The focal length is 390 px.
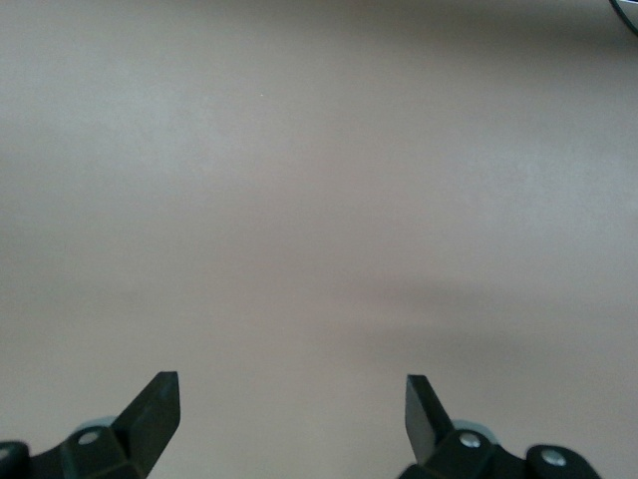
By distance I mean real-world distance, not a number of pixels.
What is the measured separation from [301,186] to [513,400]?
1.593 feet

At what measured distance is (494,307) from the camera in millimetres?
601

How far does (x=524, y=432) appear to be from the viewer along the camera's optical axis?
2.066 feet

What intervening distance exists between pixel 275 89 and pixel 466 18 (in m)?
0.29

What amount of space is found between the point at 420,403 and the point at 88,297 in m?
0.60

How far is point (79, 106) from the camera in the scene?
546 mm

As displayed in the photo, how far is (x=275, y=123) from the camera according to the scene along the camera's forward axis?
1.825 feet

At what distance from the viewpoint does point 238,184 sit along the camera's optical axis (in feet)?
1.86

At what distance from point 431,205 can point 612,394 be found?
17.28 inches

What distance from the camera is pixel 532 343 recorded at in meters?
0.61

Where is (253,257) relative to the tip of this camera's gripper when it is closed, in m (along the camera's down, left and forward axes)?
(-0.034, 0.092, 0.419)

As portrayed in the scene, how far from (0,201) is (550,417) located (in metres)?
0.92

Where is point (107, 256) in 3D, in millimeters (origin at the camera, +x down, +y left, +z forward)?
(24, 323, 577)

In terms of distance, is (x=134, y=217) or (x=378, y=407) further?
(x=378, y=407)

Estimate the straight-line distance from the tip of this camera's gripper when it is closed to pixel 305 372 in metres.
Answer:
0.47

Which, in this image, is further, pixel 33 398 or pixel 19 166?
pixel 33 398

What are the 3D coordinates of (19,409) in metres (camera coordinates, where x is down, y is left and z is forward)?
(0.267, 0.478, 0.606)

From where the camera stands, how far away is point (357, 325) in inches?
23.66

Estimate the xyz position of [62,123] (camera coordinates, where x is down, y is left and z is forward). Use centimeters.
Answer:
(-16.9, 37.2, 54.9)

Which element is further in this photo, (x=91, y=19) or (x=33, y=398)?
(x=33, y=398)

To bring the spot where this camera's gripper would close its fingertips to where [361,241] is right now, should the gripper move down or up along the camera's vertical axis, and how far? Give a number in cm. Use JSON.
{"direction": "up", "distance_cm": 5.8}

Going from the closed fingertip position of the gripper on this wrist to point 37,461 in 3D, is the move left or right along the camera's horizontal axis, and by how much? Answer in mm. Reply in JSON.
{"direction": "left", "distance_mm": 64}

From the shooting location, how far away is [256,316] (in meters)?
0.59

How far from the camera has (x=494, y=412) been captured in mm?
624

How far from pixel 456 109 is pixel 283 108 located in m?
0.25
